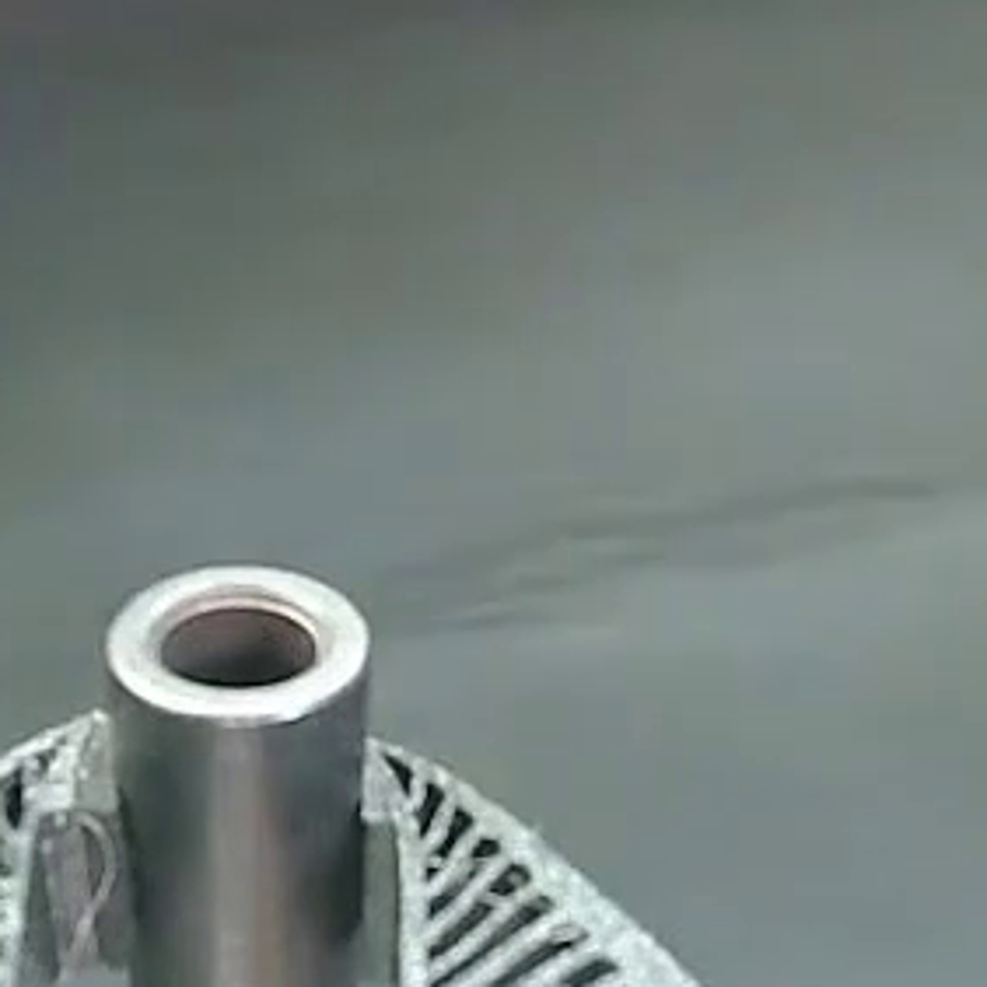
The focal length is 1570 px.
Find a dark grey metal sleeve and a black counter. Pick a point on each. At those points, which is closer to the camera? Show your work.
Dark grey metal sleeve: at (239, 813), depth ≈ 11.8 cm
Black counter: at (922, 218), depth ≈ 35.0 cm
Compare the depths: 11.8 < 35.0
Closer to the camera: dark grey metal sleeve
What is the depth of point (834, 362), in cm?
32.6
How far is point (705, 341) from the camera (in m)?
0.325
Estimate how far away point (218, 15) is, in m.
0.356
